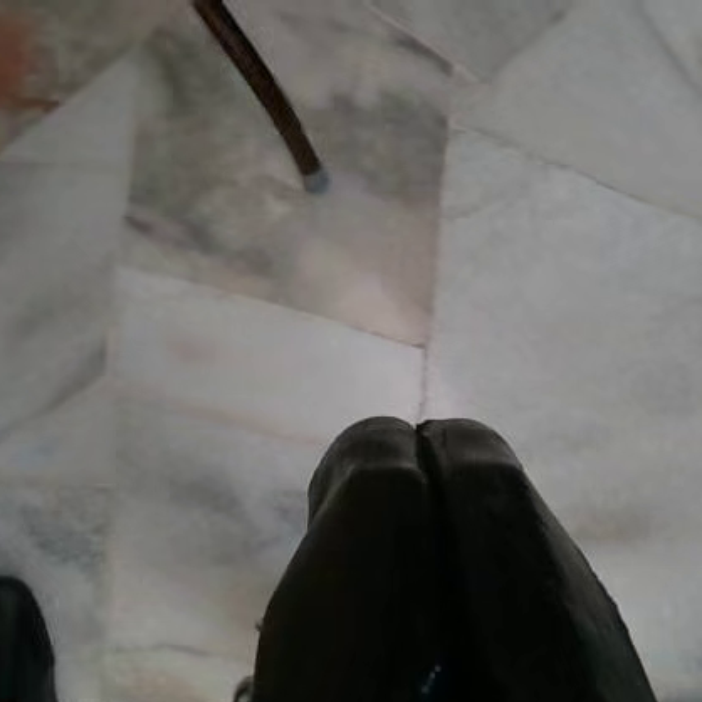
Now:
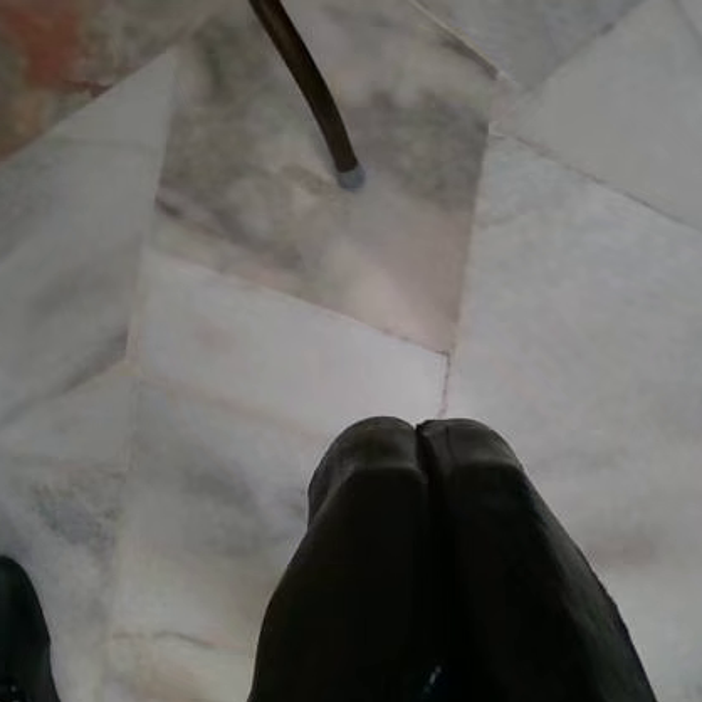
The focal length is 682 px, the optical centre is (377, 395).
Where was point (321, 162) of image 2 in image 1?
[285, 167]
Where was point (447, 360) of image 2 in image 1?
[424, 352]
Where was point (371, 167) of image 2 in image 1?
[336, 168]
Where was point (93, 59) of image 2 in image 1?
[41, 75]
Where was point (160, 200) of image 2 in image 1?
[130, 217]
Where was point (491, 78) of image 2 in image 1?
[447, 73]
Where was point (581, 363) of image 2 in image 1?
[558, 347]
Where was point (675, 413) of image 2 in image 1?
[655, 390]
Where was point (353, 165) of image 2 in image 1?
[316, 168]
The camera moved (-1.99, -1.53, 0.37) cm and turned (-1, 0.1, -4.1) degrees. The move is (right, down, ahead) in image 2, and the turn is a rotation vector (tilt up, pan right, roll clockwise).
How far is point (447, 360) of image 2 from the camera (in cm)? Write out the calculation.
Match in image 1: (424, 352)
Lens distortion: small
Without the rotation = (424, 352) rotated by (1, -0.1, 4.1) degrees = (426, 343)
Parallax in x = 426 - 447 = -21 px
Pixels from centre = 426 - 377 = 49 px
Depth = (focal length * move right - pixels from centre * move ahead) / parallax = (682 * (-1.99) - 49 * 0.37) / (-21) = (-1357.18 - 18.13) / (-21) = -1375.31 / (-21) = 65.5 cm
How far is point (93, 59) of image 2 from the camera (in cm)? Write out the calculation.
Match in image 1: (41, 75)
Lens distortion: small
Without the rotation = (41, 75) rotated by (1, -0.1, 4.1) degrees = (61, 37)
Parallax in x = 61 - 93 = -32 px
Pixels from centre = 61 - 377 = -316 px
Depth = (focal length * move right - pixels from centre * move ahead) / parallax = (682 * (-1.99) - (-316) * 0.37) / (-32) = (-1357.18 - (-116.92)) / (-32) = -1240.26 / (-32) = 38.8 cm
